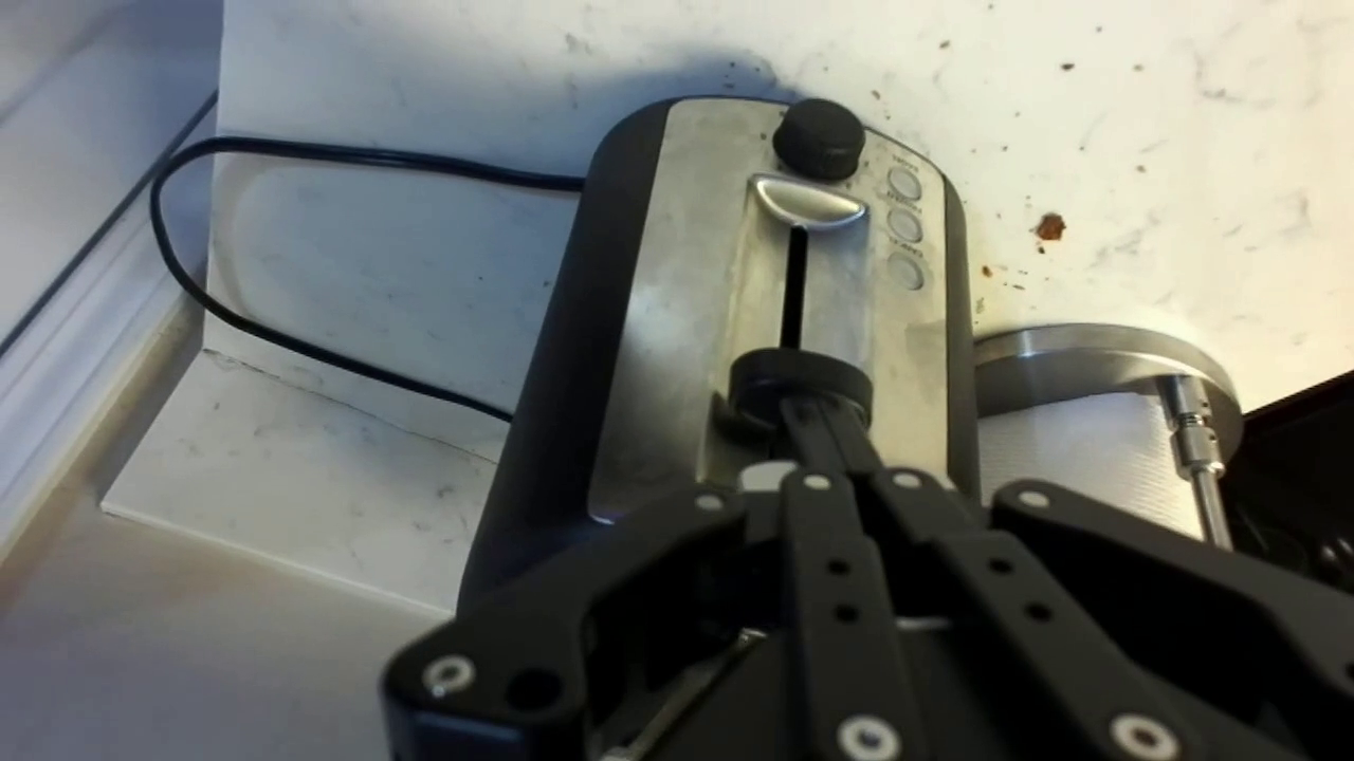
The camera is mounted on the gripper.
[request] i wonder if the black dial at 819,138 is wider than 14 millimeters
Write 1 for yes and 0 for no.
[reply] 1
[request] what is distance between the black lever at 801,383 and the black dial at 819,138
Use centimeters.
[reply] ~9.5 centimeters.
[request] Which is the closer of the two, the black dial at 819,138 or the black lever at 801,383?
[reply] The black lever.
